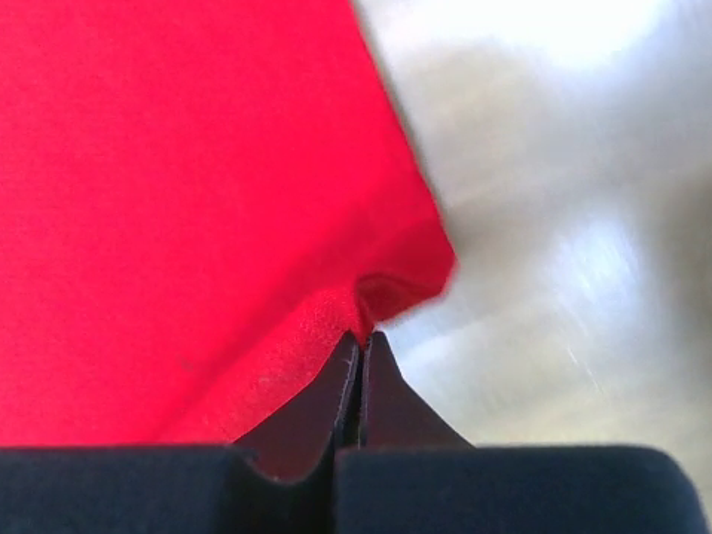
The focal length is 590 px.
Can you see the cloth? True or false? True
